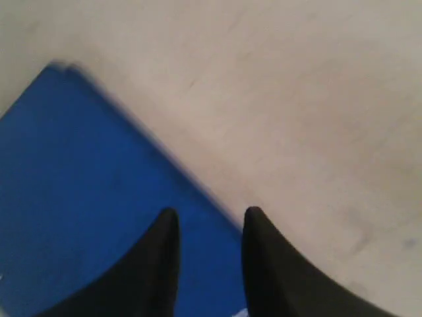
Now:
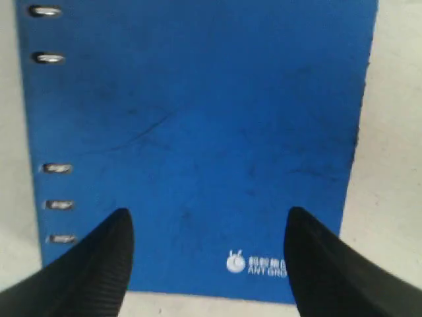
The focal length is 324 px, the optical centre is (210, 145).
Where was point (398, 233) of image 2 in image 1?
out of view
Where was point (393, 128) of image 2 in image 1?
out of view
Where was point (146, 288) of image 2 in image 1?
out of view
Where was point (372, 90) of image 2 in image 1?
out of view
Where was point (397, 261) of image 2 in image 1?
out of view
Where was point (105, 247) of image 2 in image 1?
on the gripper
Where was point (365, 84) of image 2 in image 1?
out of view
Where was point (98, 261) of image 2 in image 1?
on the gripper
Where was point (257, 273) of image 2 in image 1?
out of view
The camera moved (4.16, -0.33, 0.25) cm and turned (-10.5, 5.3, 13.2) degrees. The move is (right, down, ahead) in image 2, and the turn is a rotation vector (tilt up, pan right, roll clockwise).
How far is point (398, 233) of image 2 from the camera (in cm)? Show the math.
In image 1: out of view, so can't triangulate
Depth ≈ 17.2 cm
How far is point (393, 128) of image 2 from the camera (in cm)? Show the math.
In image 1: out of view, so can't triangulate
Depth ≈ 15.9 cm
